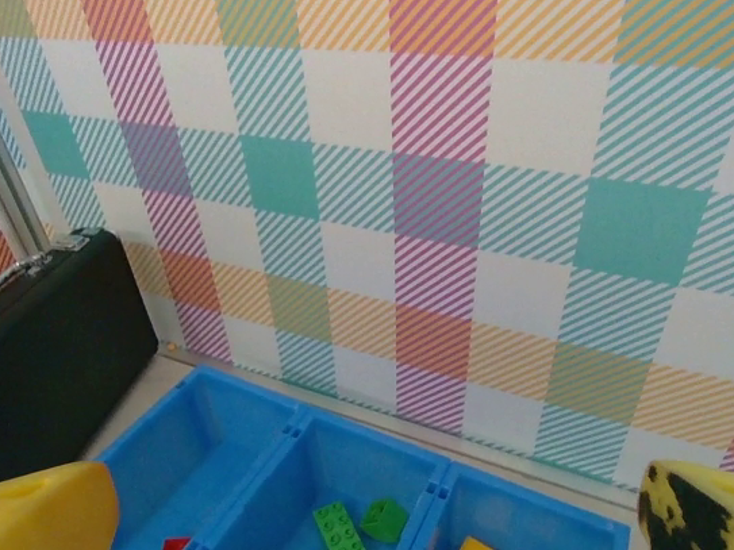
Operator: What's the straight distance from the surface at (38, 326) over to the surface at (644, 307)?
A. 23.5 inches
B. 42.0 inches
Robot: A
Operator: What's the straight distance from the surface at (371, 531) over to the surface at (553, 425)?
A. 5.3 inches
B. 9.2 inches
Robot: B
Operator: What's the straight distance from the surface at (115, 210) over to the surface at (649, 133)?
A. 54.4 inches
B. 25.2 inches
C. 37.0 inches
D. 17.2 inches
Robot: B
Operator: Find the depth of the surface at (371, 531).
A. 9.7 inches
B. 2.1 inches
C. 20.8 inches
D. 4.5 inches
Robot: C
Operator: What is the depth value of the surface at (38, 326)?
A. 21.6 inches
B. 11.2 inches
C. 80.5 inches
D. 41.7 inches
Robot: A
